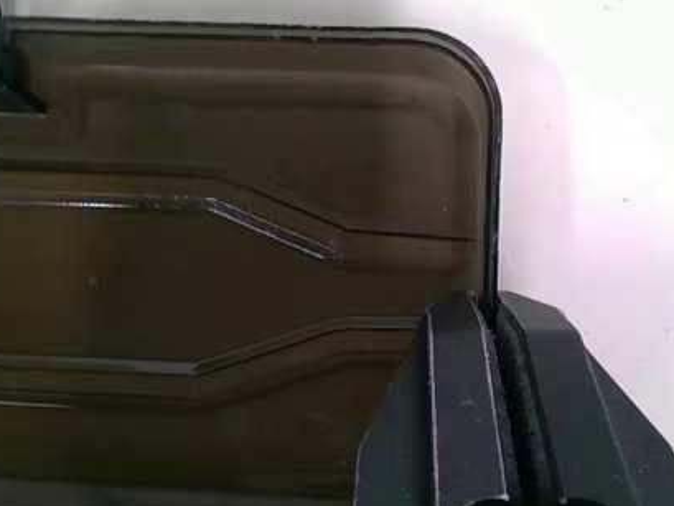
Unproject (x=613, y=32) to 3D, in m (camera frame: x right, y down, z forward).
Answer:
(0.048, -0.038, 0.110)

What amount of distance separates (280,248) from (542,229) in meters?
0.04

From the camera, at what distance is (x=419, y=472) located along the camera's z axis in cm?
6.1

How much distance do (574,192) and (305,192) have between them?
46 millimetres

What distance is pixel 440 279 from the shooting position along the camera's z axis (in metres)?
0.10

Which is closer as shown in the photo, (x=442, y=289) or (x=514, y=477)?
(x=514, y=477)

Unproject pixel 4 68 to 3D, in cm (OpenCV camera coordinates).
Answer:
(-5.1, -2.8, 10.5)

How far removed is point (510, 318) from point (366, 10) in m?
0.06

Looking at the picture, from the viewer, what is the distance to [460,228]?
0.328 ft

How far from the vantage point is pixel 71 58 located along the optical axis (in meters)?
0.11

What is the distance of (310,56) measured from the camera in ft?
0.34

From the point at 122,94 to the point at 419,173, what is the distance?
4.9cm

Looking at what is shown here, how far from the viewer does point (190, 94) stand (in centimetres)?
10.7

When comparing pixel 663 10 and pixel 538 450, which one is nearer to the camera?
pixel 538 450

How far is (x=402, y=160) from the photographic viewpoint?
10.2 cm

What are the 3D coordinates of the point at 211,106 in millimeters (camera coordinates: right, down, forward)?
(-20, -23, 106)

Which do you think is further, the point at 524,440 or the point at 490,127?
the point at 490,127

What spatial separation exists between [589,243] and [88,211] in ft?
0.27

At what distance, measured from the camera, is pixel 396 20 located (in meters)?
0.12

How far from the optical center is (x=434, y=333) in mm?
77

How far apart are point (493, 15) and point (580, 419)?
3.01 inches
